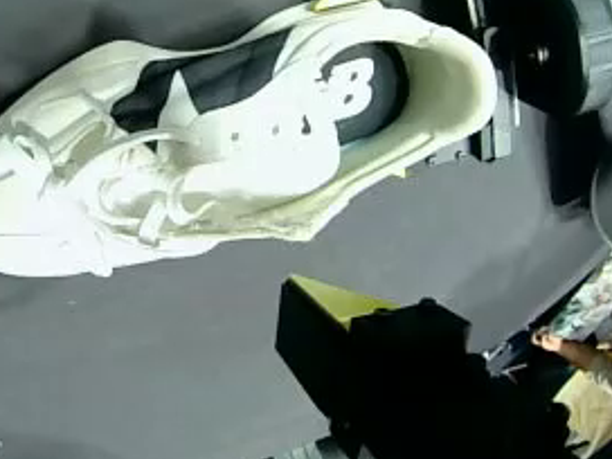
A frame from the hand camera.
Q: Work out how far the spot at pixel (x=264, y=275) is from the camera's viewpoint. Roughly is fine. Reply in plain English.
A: Approximately 339 mm.
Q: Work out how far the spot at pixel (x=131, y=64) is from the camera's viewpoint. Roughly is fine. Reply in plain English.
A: Approximately 214 mm.
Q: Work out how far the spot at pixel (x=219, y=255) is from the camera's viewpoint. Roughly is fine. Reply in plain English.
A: Approximately 318 mm.
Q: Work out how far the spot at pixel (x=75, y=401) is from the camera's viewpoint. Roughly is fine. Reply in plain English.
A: Approximately 342 mm.
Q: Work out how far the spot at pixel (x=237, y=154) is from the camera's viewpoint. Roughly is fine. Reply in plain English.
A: Approximately 195 mm.
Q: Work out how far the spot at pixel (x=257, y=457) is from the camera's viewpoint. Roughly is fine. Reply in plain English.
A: Approximately 451 mm.
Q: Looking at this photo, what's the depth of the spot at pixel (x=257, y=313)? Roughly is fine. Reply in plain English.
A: The depth is 354 mm.
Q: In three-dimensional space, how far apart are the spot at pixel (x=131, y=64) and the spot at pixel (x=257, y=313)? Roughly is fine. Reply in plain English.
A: Close to 207 mm.
